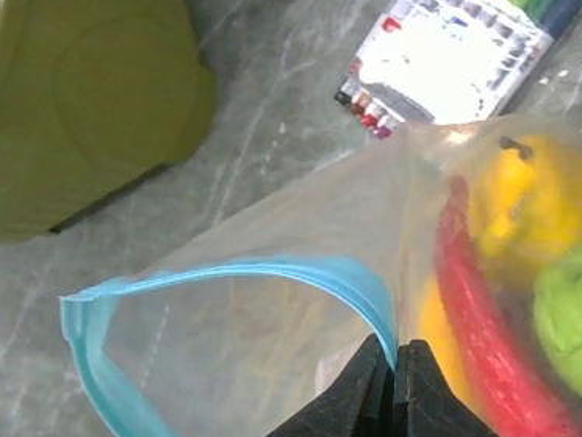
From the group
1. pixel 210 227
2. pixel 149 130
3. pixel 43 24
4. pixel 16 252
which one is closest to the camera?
pixel 43 24

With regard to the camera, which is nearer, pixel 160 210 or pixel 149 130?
pixel 149 130

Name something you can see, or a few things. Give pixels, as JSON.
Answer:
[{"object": "red chili", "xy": [499, 342]}]

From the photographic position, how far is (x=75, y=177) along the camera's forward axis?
17.30 inches

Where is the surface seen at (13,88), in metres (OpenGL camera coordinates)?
(-0.131, 0.062, -0.364)

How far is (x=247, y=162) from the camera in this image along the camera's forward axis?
0.468m

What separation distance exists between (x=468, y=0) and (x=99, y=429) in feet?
1.272

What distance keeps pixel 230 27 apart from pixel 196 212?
0.129 meters

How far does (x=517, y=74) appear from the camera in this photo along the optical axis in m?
0.353

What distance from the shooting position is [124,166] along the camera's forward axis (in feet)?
1.501

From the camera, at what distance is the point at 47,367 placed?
556mm

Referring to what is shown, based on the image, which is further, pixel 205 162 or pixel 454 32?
pixel 205 162

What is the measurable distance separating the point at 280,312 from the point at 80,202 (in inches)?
7.05

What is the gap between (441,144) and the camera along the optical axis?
356 mm

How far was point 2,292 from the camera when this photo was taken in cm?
59.9

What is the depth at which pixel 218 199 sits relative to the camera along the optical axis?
47.8 cm

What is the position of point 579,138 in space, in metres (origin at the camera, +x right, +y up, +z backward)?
(0.146, 0.041, -0.328)

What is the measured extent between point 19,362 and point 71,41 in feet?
0.984
